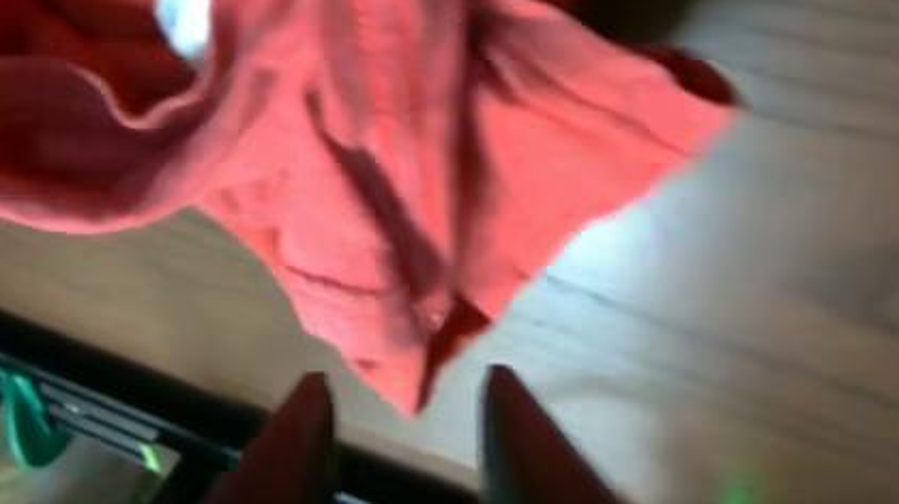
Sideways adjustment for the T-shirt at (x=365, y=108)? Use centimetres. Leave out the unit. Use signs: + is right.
-0.7

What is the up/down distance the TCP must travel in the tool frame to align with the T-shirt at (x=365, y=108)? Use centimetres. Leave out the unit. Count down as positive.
-2.8

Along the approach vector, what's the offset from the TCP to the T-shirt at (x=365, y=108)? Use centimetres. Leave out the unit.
5.0

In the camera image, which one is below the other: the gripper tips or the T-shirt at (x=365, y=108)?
the gripper tips

